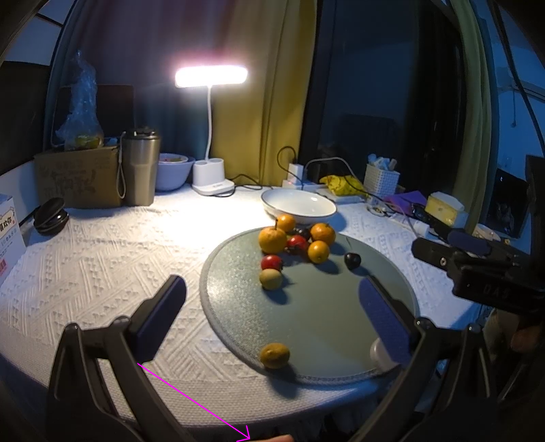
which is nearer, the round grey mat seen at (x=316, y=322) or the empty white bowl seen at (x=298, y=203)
round grey mat
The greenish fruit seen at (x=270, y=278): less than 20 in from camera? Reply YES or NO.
YES
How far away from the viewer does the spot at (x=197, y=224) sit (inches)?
14.5
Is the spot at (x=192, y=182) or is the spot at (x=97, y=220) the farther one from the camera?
spot at (x=192, y=182)
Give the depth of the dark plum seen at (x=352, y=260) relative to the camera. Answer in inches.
11.5
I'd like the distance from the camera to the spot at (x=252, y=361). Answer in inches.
6.1
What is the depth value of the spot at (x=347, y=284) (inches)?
10.5
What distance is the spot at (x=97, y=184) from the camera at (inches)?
12.4
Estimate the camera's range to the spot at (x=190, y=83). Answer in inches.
13.1
